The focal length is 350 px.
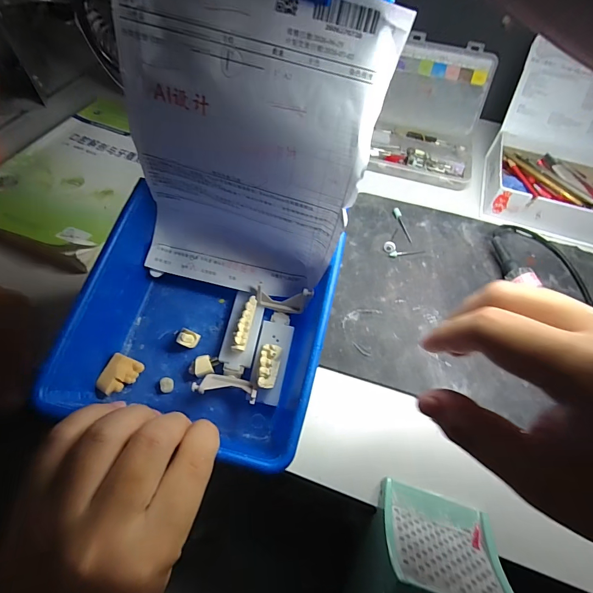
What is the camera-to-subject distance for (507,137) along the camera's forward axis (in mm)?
475

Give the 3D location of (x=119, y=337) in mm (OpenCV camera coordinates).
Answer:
(-134, 32, 266)

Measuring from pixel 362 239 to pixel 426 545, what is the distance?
0.943 ft

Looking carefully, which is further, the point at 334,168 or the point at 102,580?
the point at 334,168

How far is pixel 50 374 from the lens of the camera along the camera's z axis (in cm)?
20.4

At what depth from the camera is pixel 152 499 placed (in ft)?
0.532

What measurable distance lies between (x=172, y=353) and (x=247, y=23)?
0.219 m

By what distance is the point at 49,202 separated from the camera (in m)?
0.382

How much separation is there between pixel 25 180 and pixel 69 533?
0.408 meters

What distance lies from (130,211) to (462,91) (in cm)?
50.3

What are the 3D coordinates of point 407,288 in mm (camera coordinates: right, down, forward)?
(116, -8, 365)

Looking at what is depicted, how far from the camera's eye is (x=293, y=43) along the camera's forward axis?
172 mm

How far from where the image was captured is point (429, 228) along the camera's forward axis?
16.53 inches

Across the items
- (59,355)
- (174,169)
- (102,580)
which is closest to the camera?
(102,580)

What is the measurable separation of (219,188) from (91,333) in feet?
0.421

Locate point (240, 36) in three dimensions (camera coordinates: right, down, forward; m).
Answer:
(-0.028, -0.130, 0.175)

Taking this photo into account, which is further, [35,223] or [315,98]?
[35,223]

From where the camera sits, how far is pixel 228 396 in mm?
267

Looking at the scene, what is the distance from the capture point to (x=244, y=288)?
28.0cm

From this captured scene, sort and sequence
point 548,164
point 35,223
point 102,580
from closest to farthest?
point 102,580 → point 35,223 → point 548,164

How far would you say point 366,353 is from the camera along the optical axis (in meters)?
0.324

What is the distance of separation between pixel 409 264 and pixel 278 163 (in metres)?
0.230

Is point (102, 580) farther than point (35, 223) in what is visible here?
No
